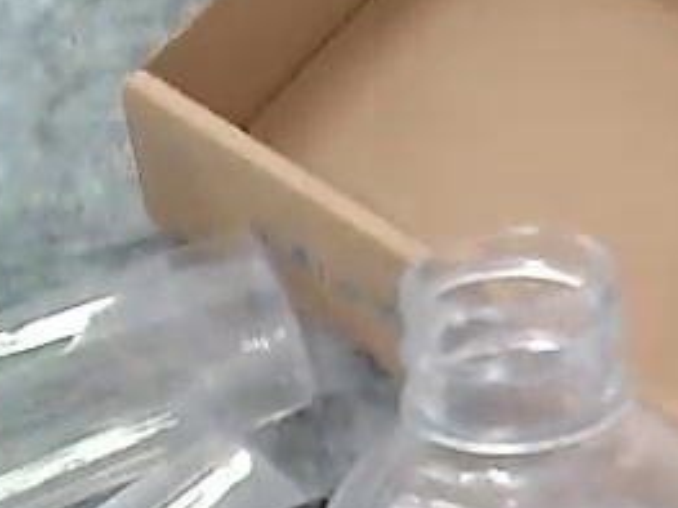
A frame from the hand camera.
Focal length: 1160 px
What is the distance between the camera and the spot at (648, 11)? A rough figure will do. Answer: about 38cm
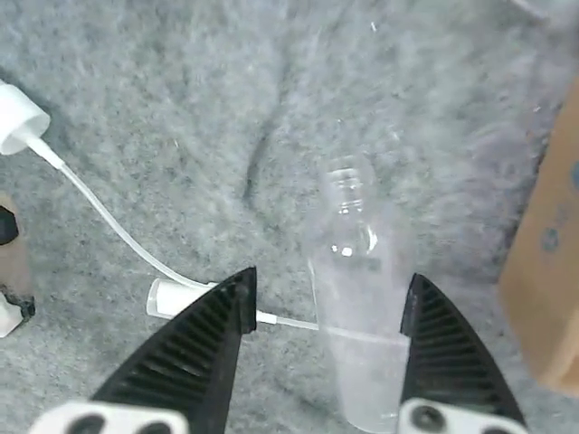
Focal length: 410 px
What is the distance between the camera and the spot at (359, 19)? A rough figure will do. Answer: about 15cm
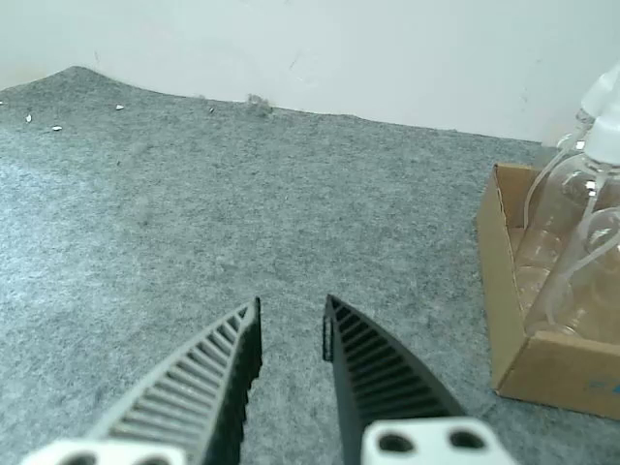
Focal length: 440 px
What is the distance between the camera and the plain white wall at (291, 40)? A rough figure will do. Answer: about 45cm
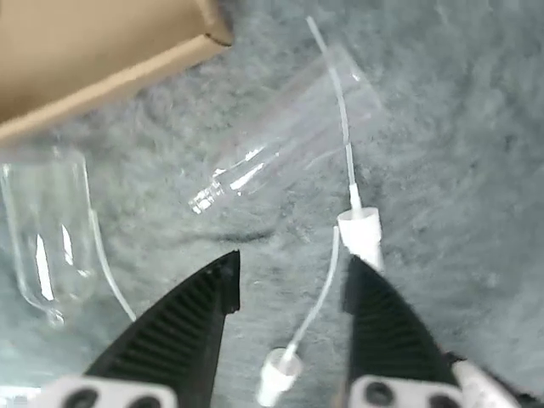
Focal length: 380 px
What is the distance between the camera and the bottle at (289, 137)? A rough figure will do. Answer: about 23cm
